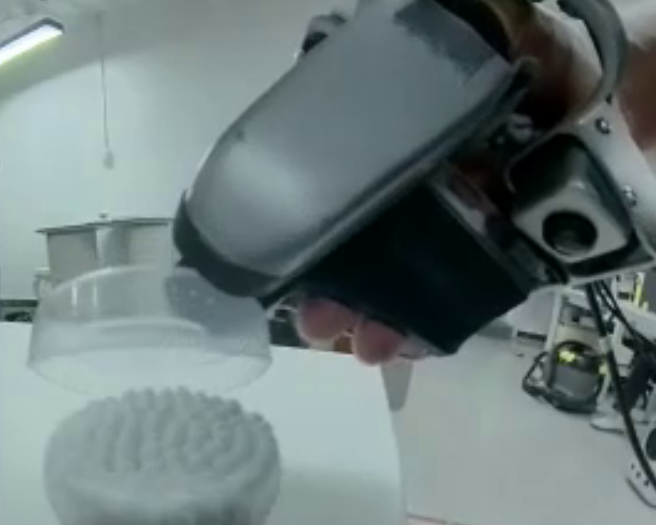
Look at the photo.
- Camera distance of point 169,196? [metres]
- 2.74 m
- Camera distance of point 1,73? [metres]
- 2.74 m
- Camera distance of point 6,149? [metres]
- 2.77 m
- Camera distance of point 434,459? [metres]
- 1.73 m
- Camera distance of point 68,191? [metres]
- 2.77 m
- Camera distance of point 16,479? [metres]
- 0.13 m
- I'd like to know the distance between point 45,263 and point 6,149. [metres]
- 1.21 m
